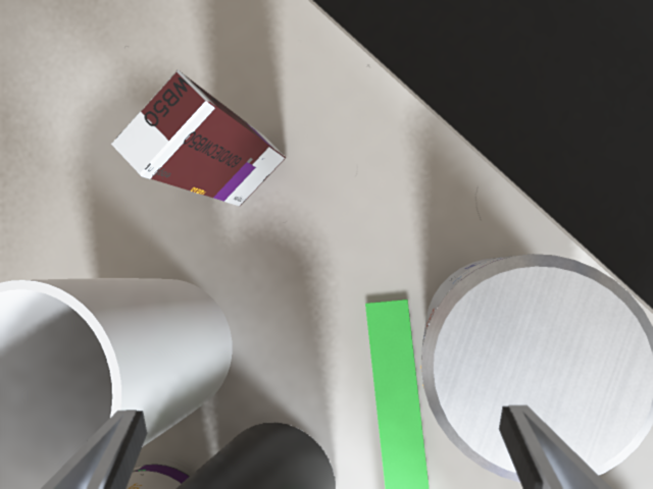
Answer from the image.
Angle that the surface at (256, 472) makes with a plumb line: 0°
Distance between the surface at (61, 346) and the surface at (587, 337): 24.2 centimetres
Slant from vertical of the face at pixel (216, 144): 0°
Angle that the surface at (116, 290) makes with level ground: 89°
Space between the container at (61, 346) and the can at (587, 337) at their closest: 10.5 centimetres
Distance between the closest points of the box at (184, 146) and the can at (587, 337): 10.9 centimetres
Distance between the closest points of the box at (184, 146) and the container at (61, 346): 5.0 centimetres
